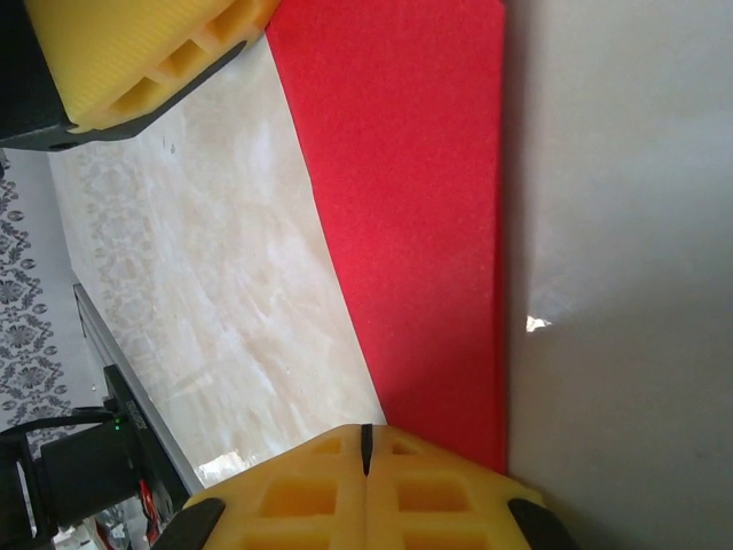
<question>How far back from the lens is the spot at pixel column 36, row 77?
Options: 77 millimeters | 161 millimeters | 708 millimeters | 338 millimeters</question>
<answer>77 millimeters</answer>
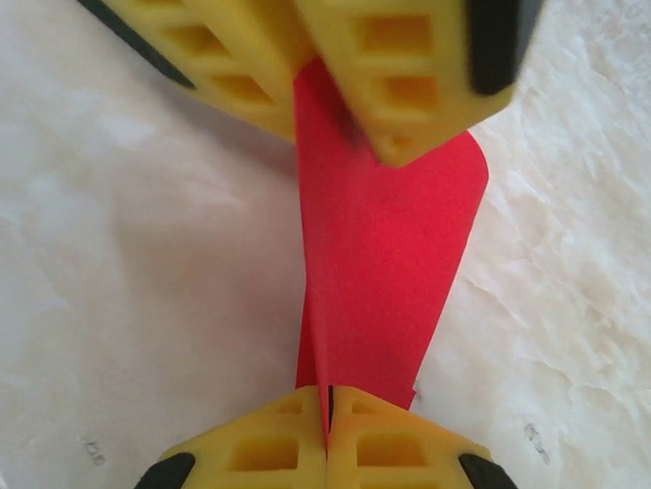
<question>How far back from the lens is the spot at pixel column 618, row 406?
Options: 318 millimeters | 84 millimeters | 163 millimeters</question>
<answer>163 millimeters</answer>
